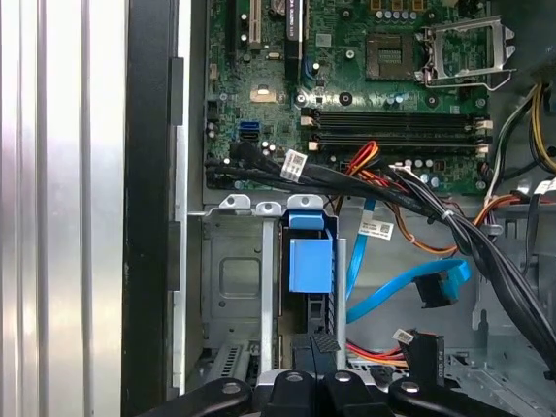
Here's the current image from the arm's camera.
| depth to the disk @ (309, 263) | 18.8 centimeters |
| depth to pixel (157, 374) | 17.1 centimeters |
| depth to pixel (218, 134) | 32.7 centimeters |
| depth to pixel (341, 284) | 19.8 centimeters |
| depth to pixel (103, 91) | 34.9 centimeters |
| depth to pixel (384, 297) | 23.8 centimeters |
